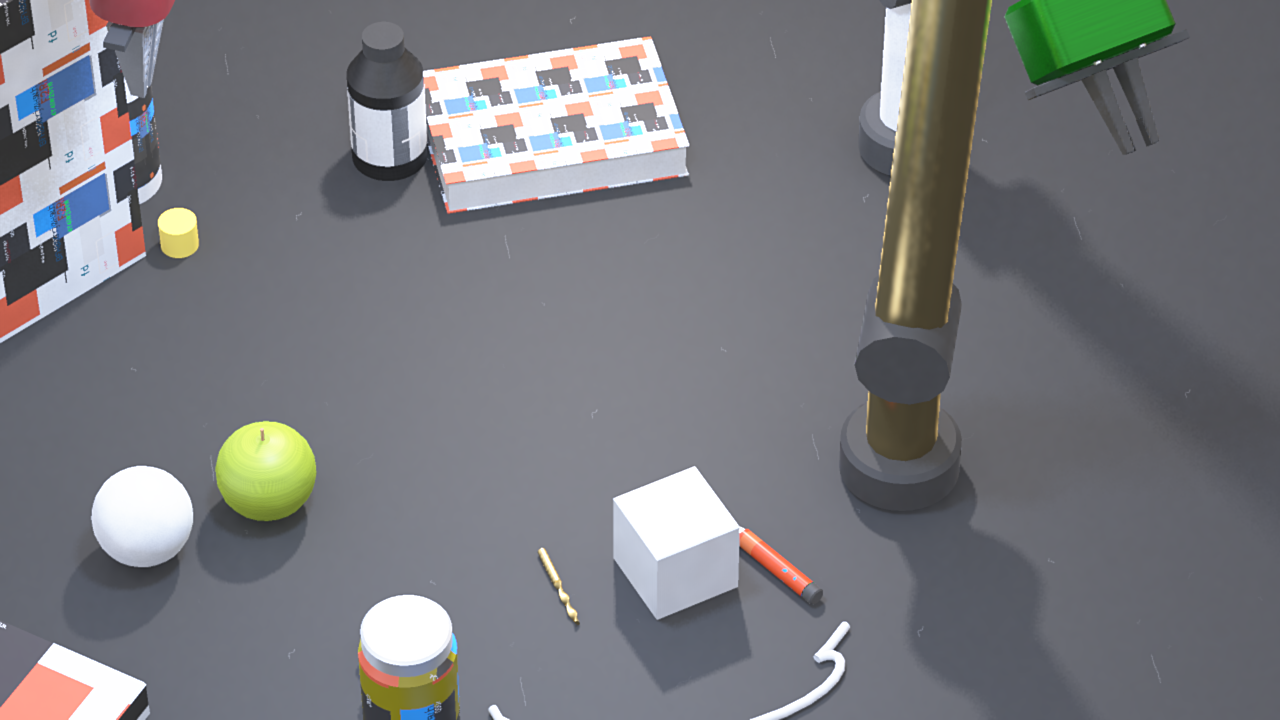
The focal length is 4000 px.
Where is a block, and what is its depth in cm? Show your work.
Pixel: (676, 542)
Edges: (652, 483), (700, 601)
Apparent span = √((700 − 652)² + (601 − 483)²) = 127 px
True span ≈ 8.4 cm
Distance = focal length × true span ÷ apparent span = 4000 × 8.4 ÷ 127 = 264.6 cm
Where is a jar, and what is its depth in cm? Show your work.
Pixel: (408, 662)
Edges: (359, 660), (456, 656)
Apparent span = √((456 − 359)² + (660 − 656)²) = 97 px
True span ≈ 5.9 cm
Distance = focal length × true span ÷ apparent span = 4000 × 5.9 ÷ 97 = 243.3 cm
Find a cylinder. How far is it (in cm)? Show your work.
Pixel: (178, 233)
Edges: (175, 208), (181, 257)
Apparent span = √((181 − 175)² + (257 − 208)²) = 49 px
True span ≈ 3.5 cm
Distance = focal length × true span ÷ apparent span = 4000 × 3.5 ÷ 49 = 285.7 cm
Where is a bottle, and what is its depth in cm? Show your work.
Pixel: (386, 106)
Edges: (348, 103), (424, 99)
Apparent span = √((424 − 348)² + (103 − 99)²) = 76 px
True span ≈ 5.5 cm
Distance = focal length × true span ÷ apparent span = 4000 × 5.5 ÷ 76 = 289.5 cm
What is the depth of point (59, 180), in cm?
275.8
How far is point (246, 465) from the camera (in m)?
2.652
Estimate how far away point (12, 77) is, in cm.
266.6
